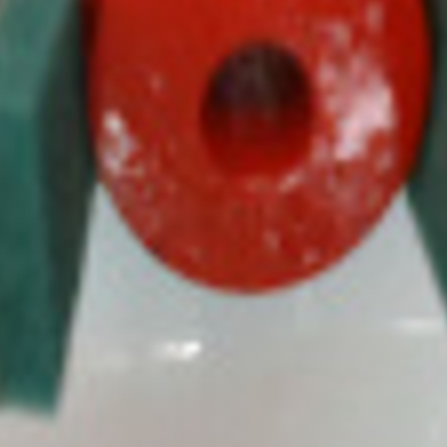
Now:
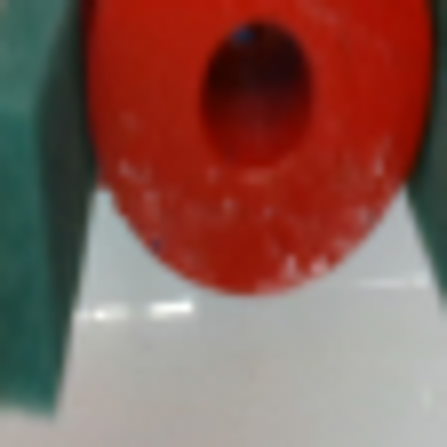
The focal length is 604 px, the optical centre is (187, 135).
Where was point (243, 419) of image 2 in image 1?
[266, 403]
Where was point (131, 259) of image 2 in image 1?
hidden
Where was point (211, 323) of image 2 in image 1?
[236, 314]
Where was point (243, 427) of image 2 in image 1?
[266, 411]
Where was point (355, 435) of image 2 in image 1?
[371, 413]
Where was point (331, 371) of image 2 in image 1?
[349, 354]
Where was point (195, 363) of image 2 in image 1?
[220, 352]
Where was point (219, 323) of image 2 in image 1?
[243, 313]
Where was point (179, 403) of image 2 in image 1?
[205, 391]
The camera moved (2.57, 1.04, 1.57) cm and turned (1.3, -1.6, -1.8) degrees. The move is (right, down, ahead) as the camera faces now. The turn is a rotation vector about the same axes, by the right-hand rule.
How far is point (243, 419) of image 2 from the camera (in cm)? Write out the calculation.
Same point in image 1: (266, 403)
Lens distortion: too large to triangulate
Depth ≈ 42.5 cm
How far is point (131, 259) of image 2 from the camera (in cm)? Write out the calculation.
Same point in image 1: hidden, so can't triangulate
Depth ≈ 38.1 cm
